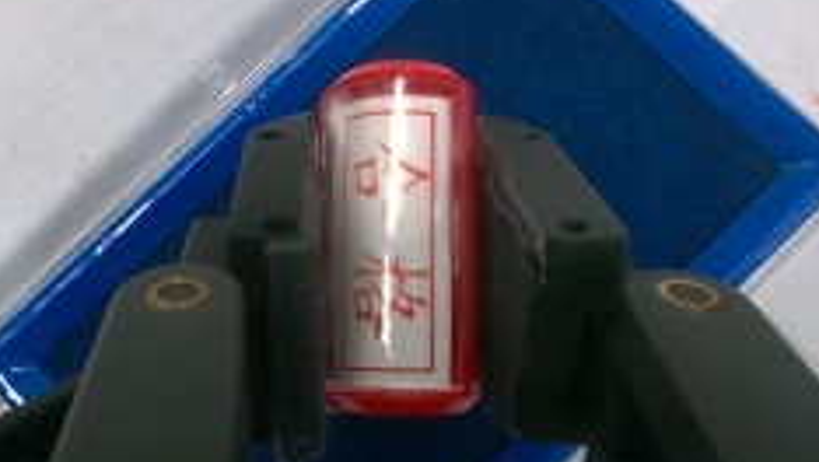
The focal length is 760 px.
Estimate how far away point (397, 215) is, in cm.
10.2
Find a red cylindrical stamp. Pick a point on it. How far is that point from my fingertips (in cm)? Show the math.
Where the fingertips would meet: at (373, 223), depth ~ 10.8 cm
Red cylindrical stamp: at (397, 124), depth ~ 10.3 cm
Forward = object depth - fingertip depth = 10.3 - 10.8 = -0.5 cm
Right of the fingertips ~ 0.3 cm
Down from the fingertips ~ -1.3 cm
Total distance = sqrt(forward**2 + right**2 + down**2) = sqrt((-0.5)**2 + 0.3**2 + (-1.3)**2) = 1.4 cm
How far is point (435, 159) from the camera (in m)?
0.102
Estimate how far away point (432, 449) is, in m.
0.127
